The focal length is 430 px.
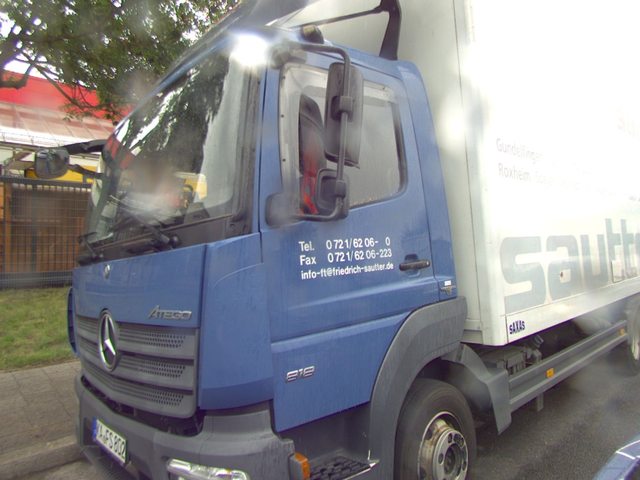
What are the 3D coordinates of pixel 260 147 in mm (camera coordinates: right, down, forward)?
(-230, -343, 1649)

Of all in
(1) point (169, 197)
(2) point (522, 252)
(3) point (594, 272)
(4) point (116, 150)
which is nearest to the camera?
(1) point (169, 197)

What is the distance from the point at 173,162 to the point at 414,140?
2146mm

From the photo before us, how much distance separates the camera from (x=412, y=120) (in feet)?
8.18

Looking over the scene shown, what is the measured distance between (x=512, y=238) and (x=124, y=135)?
254 centimetres

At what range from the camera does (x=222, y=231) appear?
1.65 m

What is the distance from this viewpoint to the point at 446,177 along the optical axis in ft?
9.37

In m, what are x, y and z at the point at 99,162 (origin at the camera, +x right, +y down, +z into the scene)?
(-1.59, -0.53, 2.99)

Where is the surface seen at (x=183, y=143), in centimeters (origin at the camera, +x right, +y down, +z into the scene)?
(-118, -80, 364)

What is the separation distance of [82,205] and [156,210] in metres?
1.08

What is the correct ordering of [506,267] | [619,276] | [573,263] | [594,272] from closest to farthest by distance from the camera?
1. [506,267]
2. [573,263]
3. [594,272]
4. [619,276]

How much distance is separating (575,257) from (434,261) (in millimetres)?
1716

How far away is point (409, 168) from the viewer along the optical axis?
244 cm

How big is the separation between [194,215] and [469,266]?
5.72ft

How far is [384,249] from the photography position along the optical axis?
7.64 feet

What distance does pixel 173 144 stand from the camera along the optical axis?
3563mm

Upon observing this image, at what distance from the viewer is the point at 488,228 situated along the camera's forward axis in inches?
106

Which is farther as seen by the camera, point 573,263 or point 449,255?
point 573,263

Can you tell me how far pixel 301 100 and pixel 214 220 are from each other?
0.57 metres

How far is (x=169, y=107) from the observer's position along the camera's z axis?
2.38m

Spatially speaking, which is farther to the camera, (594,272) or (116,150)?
(594,272)

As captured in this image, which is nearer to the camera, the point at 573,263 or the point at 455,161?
the point at 455,161

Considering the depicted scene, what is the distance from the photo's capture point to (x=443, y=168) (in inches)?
113
